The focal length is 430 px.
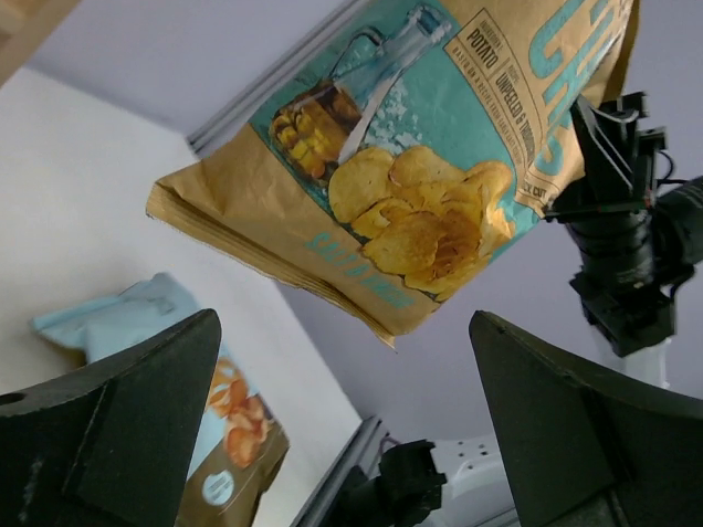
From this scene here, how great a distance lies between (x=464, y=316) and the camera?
0.852m

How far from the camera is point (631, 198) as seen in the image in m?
0.315

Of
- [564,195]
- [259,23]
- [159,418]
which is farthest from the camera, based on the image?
[259,23]

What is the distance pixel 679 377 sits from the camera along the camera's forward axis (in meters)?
0.764

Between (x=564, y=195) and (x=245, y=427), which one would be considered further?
(x=245, y=427)

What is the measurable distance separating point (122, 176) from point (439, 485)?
0.615 meters

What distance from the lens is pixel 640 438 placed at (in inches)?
2.54

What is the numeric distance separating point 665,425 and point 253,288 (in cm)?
75.2

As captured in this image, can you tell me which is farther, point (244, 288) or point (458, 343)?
point (458, 343)

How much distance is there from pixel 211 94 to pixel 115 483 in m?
0.942

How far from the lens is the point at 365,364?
908mm

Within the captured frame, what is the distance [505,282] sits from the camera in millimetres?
829

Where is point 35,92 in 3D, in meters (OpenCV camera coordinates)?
(-0.426, -0.232, 0.580)

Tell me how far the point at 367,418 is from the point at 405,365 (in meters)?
0.142

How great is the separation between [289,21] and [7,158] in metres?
0.583

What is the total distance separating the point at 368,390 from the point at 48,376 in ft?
2.116

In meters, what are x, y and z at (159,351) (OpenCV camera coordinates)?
(-0.047, 0.021, 0.104)

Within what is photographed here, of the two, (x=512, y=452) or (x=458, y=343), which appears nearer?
(x=512, y=452)

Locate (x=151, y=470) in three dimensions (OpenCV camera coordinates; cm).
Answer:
(-4.6, 4.8, 9.9)

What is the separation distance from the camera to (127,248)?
0.547m

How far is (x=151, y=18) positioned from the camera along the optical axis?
66.3 cm

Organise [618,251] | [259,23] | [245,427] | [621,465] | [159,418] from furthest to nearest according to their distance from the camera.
[259,23] → [245,427] → [618,251] → [159,418] → [621,465]

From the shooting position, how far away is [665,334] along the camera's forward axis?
0.391 meters
